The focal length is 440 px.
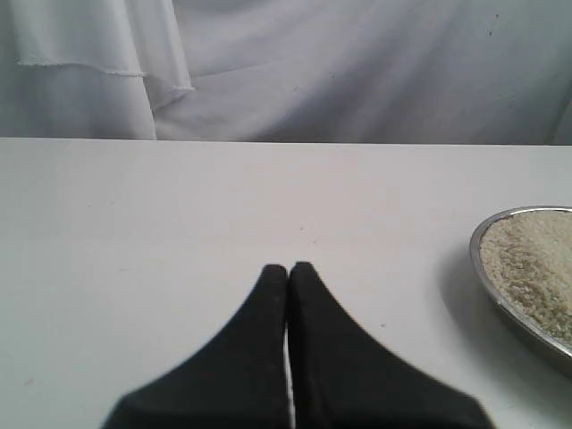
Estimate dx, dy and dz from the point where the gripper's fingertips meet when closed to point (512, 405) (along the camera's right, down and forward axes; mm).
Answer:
(155, 112, 185)

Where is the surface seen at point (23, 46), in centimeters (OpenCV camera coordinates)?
(-38.1, -21.7, 64.9)

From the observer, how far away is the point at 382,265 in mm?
420

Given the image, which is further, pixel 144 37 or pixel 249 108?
pixel 249 108

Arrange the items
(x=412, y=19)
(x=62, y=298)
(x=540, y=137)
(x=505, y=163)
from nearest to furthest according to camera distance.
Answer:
(x=62, y=298) < (x=505, y=163) < (x=412, y=19) < (x=540, y=137)

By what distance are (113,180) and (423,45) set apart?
0.575 meters

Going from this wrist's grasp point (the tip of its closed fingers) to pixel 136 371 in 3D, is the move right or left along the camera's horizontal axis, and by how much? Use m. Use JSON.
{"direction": "left", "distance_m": 0.110}

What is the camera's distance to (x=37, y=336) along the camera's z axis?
0.352 m

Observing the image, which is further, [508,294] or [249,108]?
[249,108]

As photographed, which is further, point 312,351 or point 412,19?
point 412,19

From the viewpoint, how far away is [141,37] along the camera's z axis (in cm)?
66.5

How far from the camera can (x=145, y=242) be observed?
44.9cm

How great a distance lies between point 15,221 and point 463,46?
2.455 feet

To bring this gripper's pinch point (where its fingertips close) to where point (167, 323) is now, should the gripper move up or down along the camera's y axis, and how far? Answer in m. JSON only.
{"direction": "down", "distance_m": 0.073}

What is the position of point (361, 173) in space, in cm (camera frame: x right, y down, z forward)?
(10.2, -2.7, 57.9)

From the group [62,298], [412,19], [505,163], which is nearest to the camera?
[62,298]

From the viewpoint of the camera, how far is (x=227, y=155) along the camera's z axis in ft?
2.038

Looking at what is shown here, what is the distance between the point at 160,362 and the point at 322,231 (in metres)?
0.212

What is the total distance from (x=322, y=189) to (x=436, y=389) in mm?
482

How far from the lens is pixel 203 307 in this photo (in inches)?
14.70

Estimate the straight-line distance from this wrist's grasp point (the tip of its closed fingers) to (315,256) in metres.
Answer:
0.316

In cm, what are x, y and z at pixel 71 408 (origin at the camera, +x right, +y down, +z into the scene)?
(-14.5, 14.6, 30.4)

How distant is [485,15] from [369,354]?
83.6 cm

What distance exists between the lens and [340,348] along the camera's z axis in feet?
0.248

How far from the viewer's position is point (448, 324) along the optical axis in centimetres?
36.3

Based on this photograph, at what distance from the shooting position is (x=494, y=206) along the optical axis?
518 mm

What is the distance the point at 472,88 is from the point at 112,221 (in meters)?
0.694
